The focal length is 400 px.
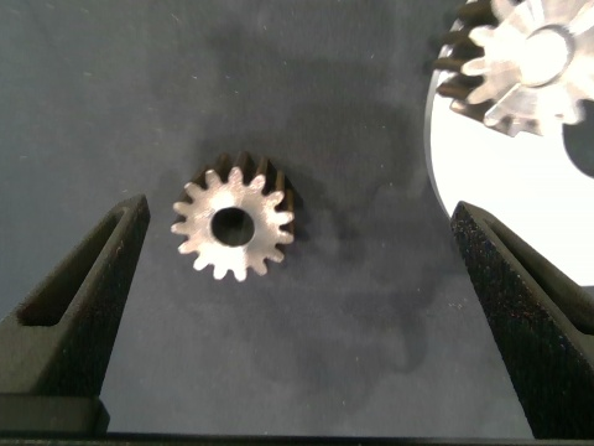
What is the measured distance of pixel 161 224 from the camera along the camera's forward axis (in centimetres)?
16.6

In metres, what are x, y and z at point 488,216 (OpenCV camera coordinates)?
(0.055, -0.002, 0.120)

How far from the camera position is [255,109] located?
0.492ft

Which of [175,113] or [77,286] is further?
[175,113]

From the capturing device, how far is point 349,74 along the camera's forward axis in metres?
0.147

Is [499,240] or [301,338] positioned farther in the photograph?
[301,338]

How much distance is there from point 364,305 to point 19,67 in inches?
6.66

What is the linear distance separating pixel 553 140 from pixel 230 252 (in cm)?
12.4

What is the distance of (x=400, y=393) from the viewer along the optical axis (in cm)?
20.4

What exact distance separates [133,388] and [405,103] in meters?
0.185

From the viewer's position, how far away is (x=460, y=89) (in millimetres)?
123

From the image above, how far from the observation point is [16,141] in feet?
0.493

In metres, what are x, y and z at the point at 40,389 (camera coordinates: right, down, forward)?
(-0.041, 0.027, 0.062)

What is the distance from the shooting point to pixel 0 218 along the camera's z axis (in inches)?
6.38

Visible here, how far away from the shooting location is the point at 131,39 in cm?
13.9

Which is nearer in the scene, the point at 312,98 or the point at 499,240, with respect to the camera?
the point at 499,240

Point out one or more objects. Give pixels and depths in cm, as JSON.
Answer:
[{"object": "smaller gear", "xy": [234, 223], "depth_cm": 14.7}]

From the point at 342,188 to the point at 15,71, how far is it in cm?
13.2
